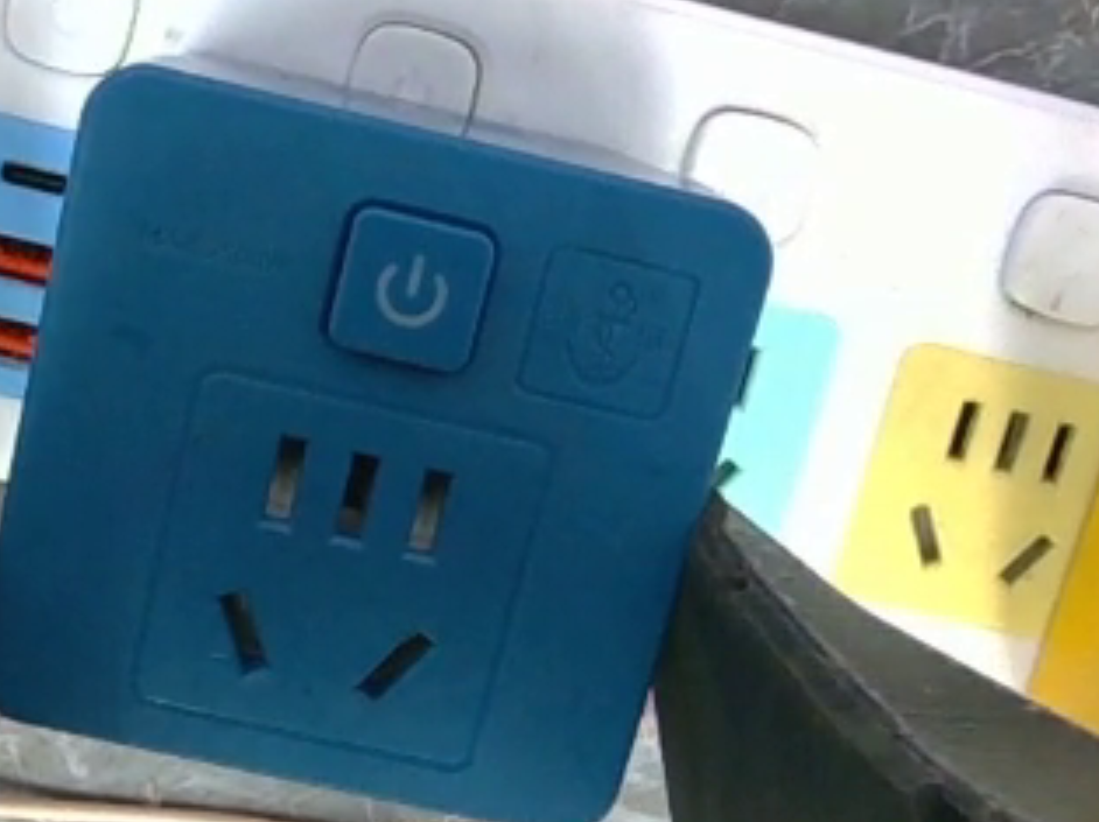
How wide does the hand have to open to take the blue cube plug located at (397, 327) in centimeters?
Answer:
5.7
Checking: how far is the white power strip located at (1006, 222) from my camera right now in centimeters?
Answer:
18.3
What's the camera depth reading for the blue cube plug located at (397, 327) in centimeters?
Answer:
12.5
